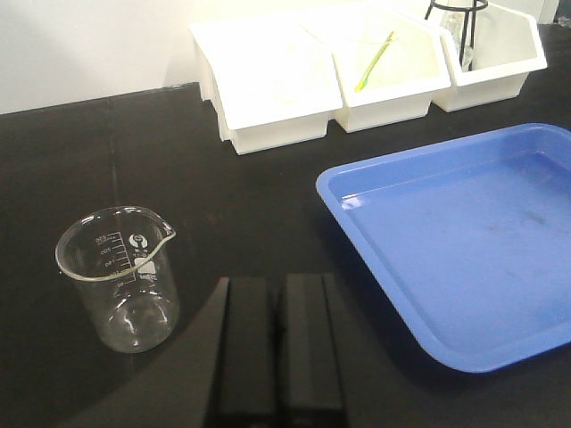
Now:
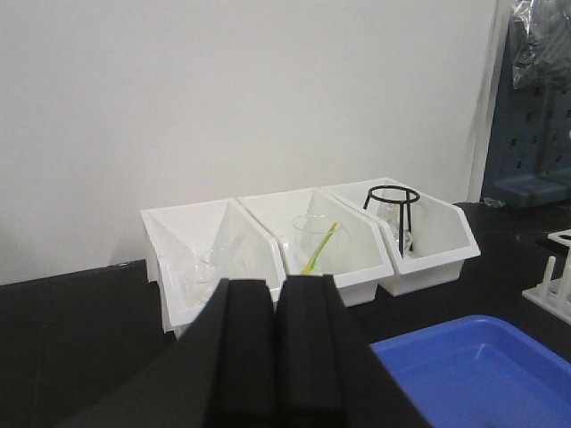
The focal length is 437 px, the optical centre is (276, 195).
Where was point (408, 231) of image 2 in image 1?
[469, 47]
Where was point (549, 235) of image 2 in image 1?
out of view
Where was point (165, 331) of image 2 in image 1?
[223, 139]
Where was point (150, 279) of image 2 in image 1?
[204, 98]
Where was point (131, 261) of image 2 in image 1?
[184, 83]
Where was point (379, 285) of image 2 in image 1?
[433, 102]
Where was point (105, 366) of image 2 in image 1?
[172, 166]
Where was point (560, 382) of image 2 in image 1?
out of view
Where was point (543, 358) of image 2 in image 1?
out of view
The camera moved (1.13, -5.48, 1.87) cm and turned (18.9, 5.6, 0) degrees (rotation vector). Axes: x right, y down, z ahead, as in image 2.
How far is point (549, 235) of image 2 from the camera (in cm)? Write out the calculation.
Match in image 1: out of view, so can't triangulate
Estimated depth ≈ 66.9 cm
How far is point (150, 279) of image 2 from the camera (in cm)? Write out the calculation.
Match in image 1: (204, 98)
Lens distortion: small
Corrected for the turn = (204, 98) rotated by (-18.9, -5.6, 0) degrees = (161, 244)
Parallax in y = 244 - 279 = -35 px
Pixels from centre = 244 - 195 = 49 px
Depth = (focal length * move down - pixels from centre * move ahead) / parallax = (437 * (-5.48) - 49 * 1.87) / (-35) = (-2394.76 - 91.63) / (-35) = -2486.39 / (-35) = 71.0 cm
